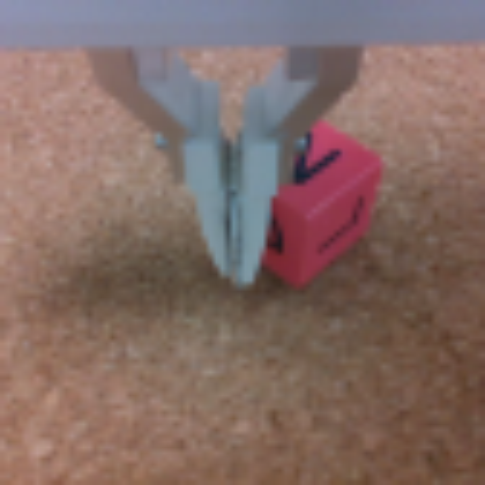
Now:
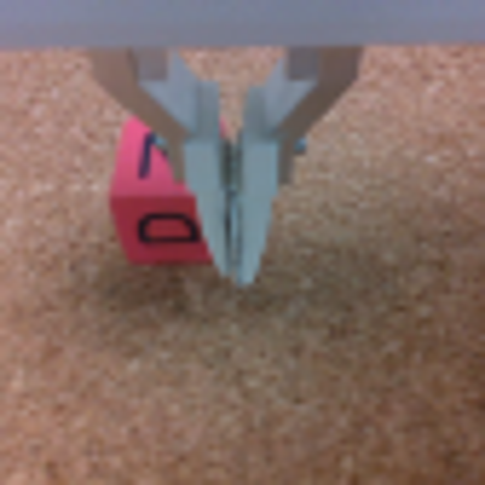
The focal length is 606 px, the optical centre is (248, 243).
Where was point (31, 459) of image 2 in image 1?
[252, 408]
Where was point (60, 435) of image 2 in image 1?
[276, 387]
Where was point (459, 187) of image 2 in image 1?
out of view
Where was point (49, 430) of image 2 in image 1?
[264, 381]
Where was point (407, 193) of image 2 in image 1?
out of view
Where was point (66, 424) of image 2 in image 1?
[280, 377]
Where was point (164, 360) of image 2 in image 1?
[366, 320]
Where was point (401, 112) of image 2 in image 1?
out of view
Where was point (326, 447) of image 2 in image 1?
out of view
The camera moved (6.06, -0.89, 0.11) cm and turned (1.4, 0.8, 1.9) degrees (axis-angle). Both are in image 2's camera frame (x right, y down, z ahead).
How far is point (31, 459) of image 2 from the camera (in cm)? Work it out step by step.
Match in image 1: (252, 408)
Lens distortion: small
Without the rotation = (252, 408) rotated by (-1.4, -0.8, -1.9) degrees = (249, 424)
Disparity in x = 249 - 31 = 218 px
Pixels from centre = 249 - 248 = 1 px
Depth = (focal length * move right - pixels from centre * move ahead) / disparity = (606 * 6.06 - 1 * 0.11) / 218 = (3672.36 - 0.11) / 218 = 3672.25 / 218 = 16.8 cm
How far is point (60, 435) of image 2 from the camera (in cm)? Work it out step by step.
Match in image 1: (276, 387)
Lens distortion: small
Without the rotation = (276, 387) rotated by (-1.4, -0.8, -1.9) degrees = (273, 402)
Disparity in x = 273 - 60 = 213 px
Pixels from centre = 273 - 248 = 25 px
Depth = (focal length * move right - pixels from centre * move ahead) / disparity = (606 * 6.06 - 25 * 0.11) / 213 = (3672.36 - 2.75) / 213 = 3669.61 / 213 = 17.2 cm
